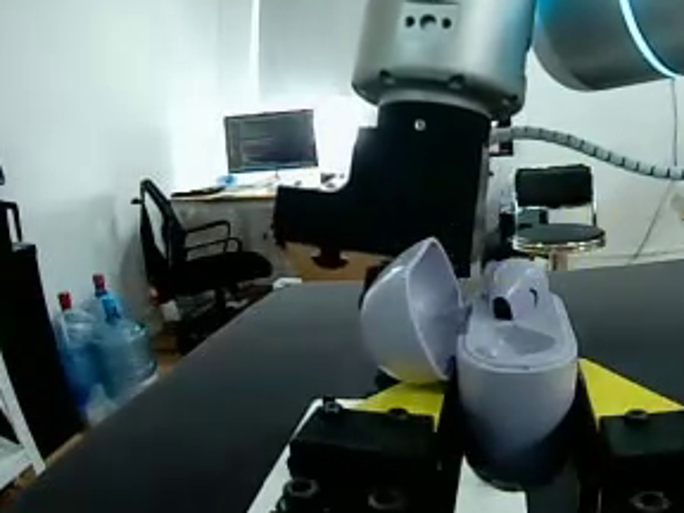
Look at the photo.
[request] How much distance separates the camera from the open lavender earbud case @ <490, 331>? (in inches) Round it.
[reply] 4 inches
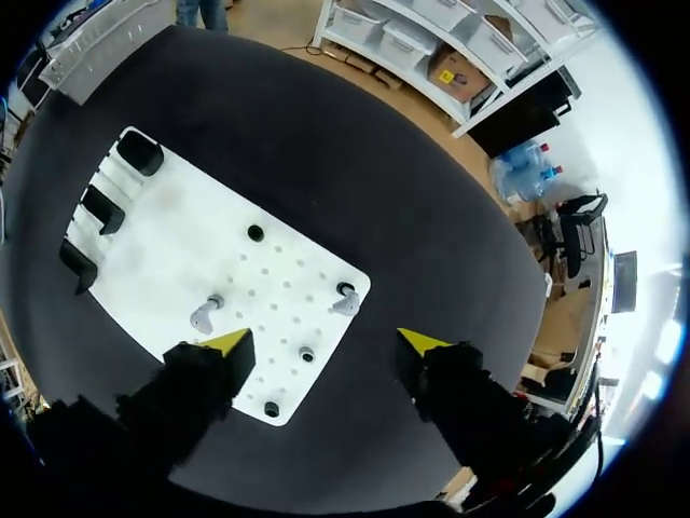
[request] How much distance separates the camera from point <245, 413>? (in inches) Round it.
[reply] 6 inches
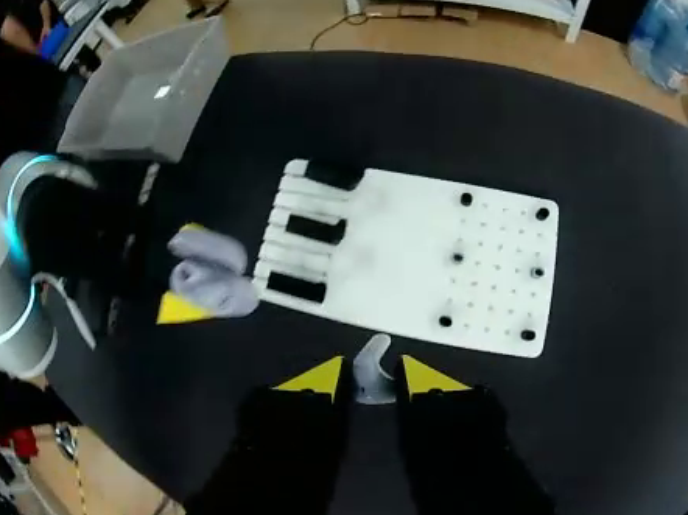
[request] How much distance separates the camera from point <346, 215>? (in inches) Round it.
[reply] 13 inches
